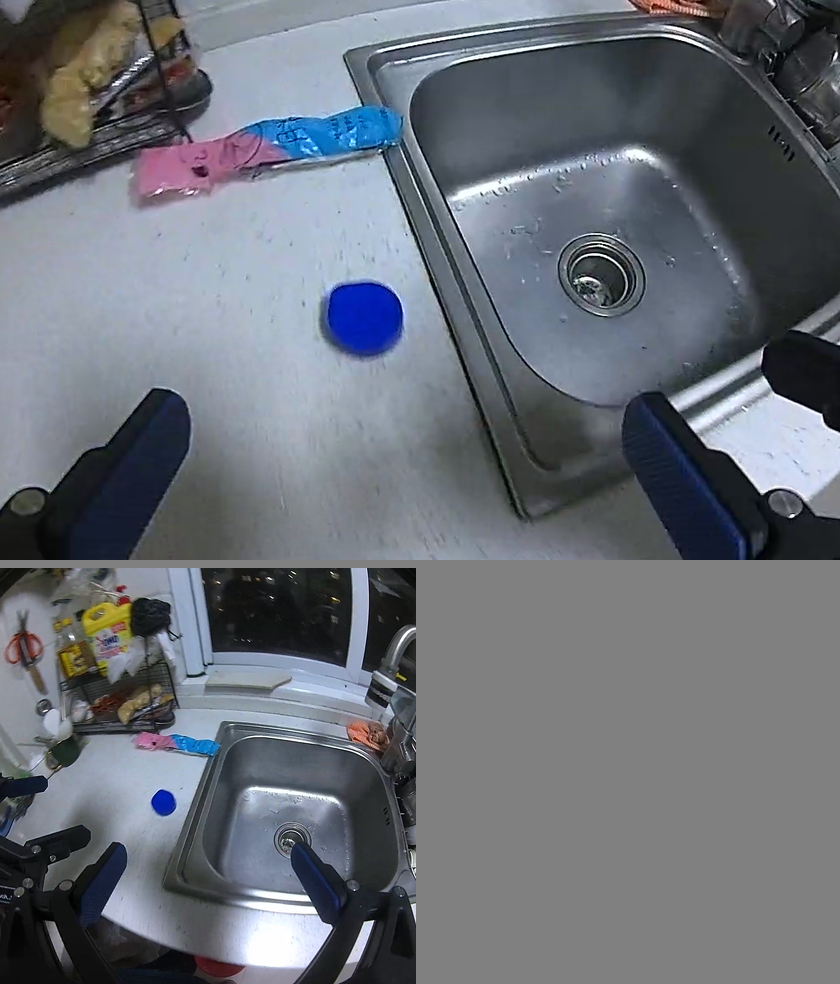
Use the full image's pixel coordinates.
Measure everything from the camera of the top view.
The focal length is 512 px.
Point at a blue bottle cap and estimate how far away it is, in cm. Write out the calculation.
Position in the image: (366, 317)
Opposite edges: (320, 320), (404, 320)
Size in pixels = 404 - 320 = 84 px
Actual size ≈ 4.8 cm
Depth = focal length × actual size / size in pixels = 512 × 4.8 / 84 = 29.3 cm
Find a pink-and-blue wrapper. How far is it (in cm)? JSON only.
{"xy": [269, 148], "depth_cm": 35.1}
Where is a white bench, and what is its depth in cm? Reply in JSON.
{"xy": [228, 516], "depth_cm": 23.9}
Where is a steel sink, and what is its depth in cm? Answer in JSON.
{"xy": [478, 349], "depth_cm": 28.7}
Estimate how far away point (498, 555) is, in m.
0.226
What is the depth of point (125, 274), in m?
0.323
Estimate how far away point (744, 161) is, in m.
0.479
